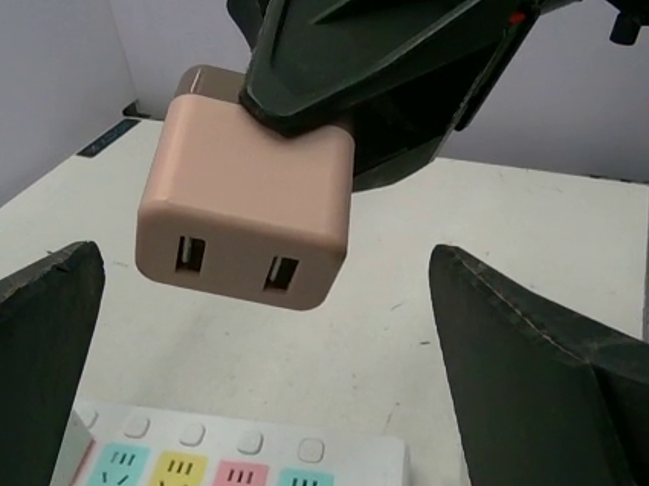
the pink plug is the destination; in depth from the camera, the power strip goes closer
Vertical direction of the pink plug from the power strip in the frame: up
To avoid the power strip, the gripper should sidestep right.
